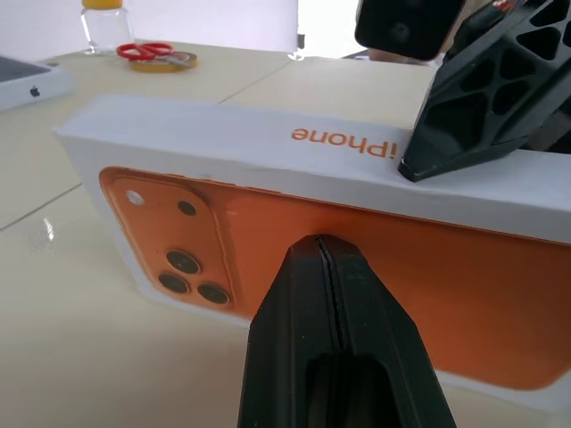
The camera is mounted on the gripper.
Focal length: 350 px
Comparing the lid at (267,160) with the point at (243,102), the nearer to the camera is the lid at (267,160).
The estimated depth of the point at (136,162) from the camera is 110 millimetres.
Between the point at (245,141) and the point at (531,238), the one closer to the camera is the point at (531,238).
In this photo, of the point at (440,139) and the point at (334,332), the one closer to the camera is the point at (334,332).
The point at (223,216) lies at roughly 114 millimetres from the camera.
